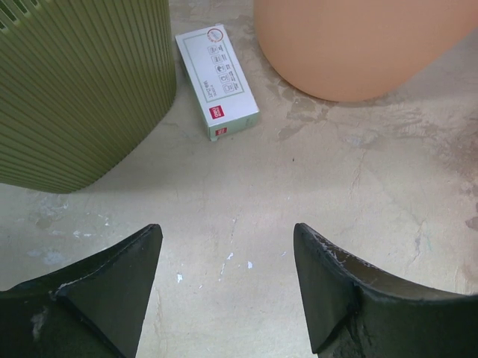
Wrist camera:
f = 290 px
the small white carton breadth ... 5.4 centimetres.
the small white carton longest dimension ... 11.6 centimetres.
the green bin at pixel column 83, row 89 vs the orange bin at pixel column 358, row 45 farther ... The orange bin.
